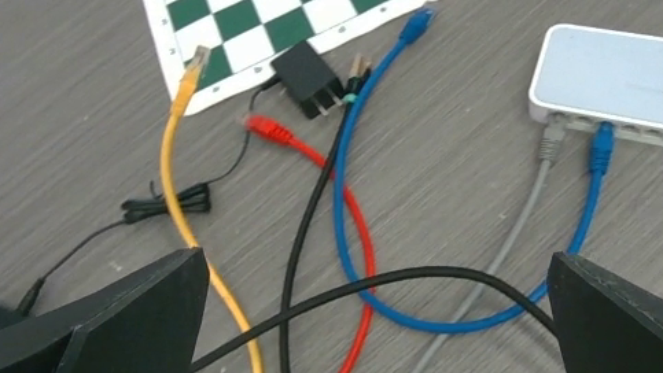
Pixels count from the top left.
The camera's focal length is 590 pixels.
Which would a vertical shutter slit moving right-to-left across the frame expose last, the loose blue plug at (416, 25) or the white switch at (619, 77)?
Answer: the loose blue plug
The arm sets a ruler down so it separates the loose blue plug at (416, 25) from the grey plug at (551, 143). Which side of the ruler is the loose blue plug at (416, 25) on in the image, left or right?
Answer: left
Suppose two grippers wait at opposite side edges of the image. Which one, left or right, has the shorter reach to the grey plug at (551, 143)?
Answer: right
